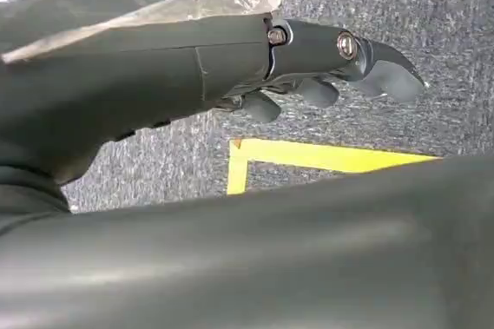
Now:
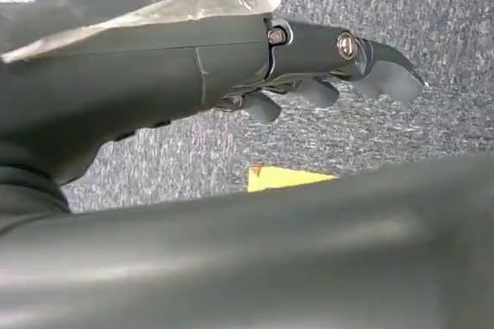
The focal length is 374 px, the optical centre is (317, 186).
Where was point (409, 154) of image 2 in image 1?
[385, 118]
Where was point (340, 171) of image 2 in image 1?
[319, 139]
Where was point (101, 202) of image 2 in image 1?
[84, 184]
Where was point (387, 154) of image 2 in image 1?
[363, 119]
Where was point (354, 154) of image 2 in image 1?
[332, 122]
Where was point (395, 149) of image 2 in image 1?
[371, 114]
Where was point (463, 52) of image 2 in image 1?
[433, 14]
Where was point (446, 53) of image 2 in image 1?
[418, 16]
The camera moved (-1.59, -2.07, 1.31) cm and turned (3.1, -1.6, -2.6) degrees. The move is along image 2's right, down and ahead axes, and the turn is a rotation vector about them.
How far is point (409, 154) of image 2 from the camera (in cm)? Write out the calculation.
Match in image 1: (385, 118)
Lens distortion: small
Corrected for the turn = (385, 118) rotated by (-3.1, 1.6, 2.6) degrees = (398, 142)
Disparity in y = 142 - 154 = -12 px
Pixels from centre = 142 - 186 = -44 px
Depth = (focal length · move down - pixels from centre · move ahead) / disparity = (374 · (-2.07) - (-44) · 1.31) / (-12) = (-774.18 - (-57.64)) / (-12) = -716.54 / (-12) = 59.7 cm
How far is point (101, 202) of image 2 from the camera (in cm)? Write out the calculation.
Match in image 1: (84, 184)
Lens distortion: small
Corrected for the turn = (84, 184) rotated by (-3.1, 1.6, 2.6) degrees = (98, 194)
Disparity in y = 194 - 202 = -8 px, too small to triangulate
Depth ≈ 93.7 cm
